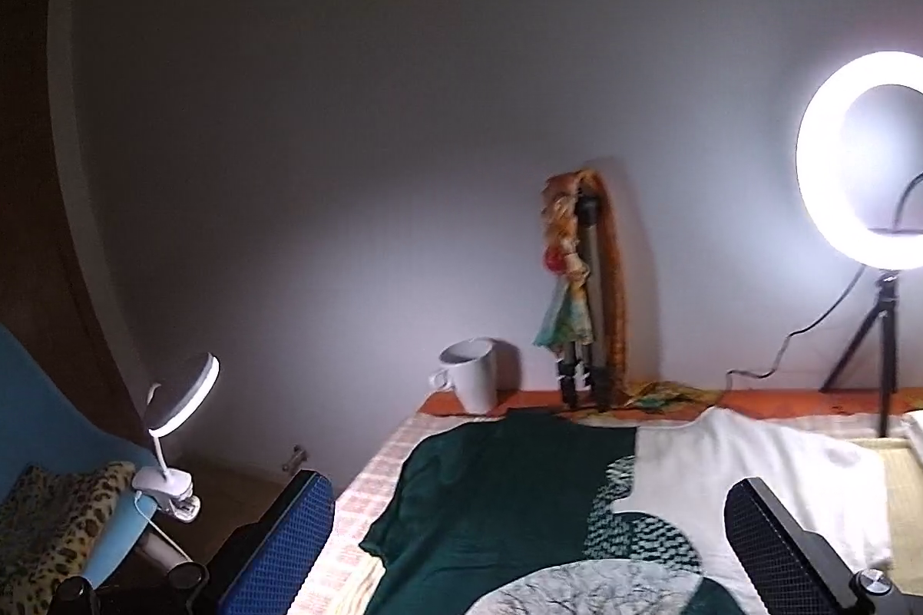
the white mug breadth = 9.8 cm
d(the white mug located at [469, 369], the black tripod stand located at [883, 311]) = 58.6 cm
the black tripod stand located at [883, 311] or the white mug nearer camera = The black tripod stand
